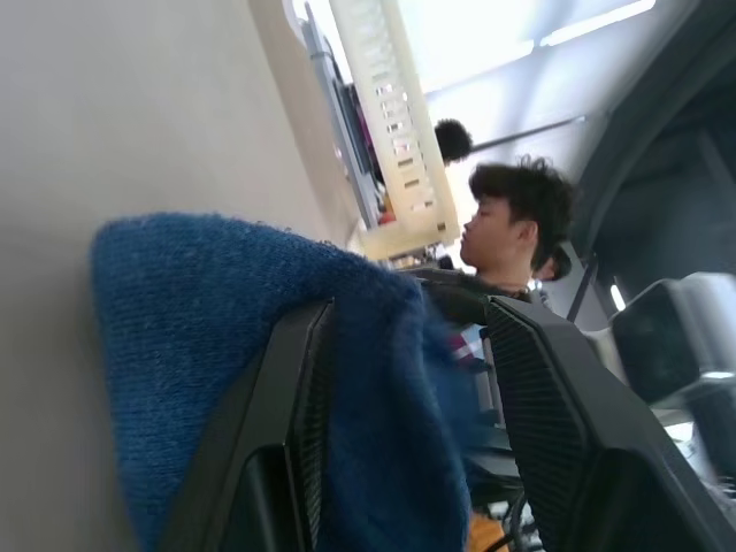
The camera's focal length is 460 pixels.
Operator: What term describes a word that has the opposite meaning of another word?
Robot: An antonym
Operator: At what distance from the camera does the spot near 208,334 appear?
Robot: ~0.088 m
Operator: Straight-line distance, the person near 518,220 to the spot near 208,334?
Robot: ~0.892 m
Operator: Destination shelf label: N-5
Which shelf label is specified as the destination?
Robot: The specified destination shelf label is N-5.
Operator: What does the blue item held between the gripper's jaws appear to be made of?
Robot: It appears to be made of a soft, fuzzy fabric.
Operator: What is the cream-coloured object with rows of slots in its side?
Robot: It is a plastic basket.
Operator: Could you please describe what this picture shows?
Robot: A dark gripper holds a piece of blue fabric over a pale surface, with a cream-coloured basket and a dark-haired person in the background of a brightly lit room.
